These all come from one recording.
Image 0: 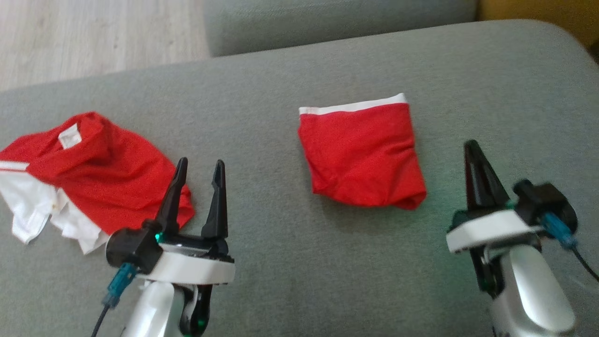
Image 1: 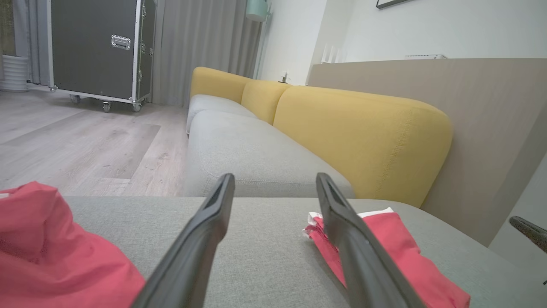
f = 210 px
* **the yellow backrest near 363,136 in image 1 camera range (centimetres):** 81.7
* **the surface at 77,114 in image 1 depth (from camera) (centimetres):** 180.3
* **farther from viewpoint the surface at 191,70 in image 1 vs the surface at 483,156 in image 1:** surface at 191,70 in image 1
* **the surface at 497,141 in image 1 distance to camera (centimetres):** 67.0
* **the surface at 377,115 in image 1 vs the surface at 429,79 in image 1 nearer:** surface at 377,115 in image 1
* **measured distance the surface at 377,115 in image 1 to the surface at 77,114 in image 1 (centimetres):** 240.2
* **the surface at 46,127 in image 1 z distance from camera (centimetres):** 136.9
